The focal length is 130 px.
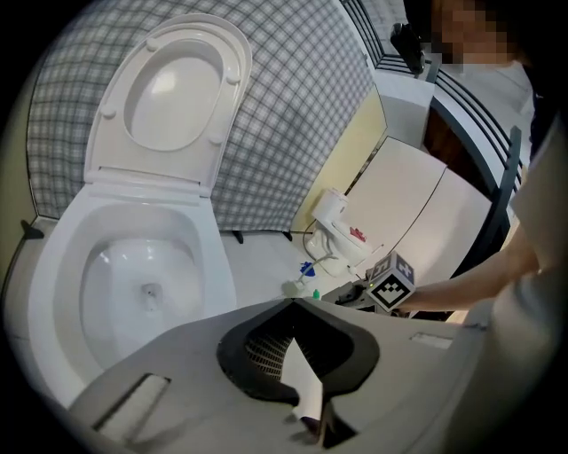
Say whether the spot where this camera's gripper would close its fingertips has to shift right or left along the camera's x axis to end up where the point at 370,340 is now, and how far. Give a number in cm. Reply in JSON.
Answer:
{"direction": "right", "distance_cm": 3.1}

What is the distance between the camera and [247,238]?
1.041 metres

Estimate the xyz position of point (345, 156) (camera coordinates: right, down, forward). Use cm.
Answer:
(58.5, -70.7, 116.8)

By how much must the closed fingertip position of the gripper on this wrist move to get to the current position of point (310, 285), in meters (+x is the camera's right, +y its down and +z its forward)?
(0.178, 0.393, 0.882)

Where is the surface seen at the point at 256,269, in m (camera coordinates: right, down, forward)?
(-0.190, 0.266, 0.835)

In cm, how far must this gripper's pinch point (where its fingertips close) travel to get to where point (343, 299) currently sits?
22.9

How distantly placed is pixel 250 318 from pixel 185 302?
340mm

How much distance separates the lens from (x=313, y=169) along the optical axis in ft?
3.400

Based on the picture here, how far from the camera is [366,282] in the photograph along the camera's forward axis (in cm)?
27.4

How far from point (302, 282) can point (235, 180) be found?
71.7 cm

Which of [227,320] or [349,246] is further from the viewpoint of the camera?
[349,246]

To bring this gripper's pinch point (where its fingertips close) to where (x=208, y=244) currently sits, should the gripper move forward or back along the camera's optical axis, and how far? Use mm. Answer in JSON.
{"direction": "forward", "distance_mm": 144}

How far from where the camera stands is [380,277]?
0.197 m

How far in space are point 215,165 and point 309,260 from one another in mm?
1105

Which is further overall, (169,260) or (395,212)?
(395,212)

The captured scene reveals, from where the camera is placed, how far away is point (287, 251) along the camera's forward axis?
1.187 metres

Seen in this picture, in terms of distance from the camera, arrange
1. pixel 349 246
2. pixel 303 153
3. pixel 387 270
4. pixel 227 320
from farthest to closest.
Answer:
pixel 349 246
pixel 303 153
pixel 387 270
pixel 227 320

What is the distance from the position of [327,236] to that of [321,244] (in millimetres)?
112

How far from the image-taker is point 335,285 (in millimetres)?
1143

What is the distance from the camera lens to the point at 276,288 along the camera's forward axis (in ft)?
2.556

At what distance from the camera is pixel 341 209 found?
1229 mm

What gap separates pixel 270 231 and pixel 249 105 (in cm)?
103.3

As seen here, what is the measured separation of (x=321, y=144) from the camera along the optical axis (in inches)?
35.62

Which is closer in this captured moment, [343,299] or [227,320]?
[227,320]

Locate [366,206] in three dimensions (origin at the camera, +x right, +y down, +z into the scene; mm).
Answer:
(1028, -283, 1571)

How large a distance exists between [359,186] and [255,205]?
1.438 meters

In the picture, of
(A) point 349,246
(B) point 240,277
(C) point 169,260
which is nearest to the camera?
(C) point 169,260
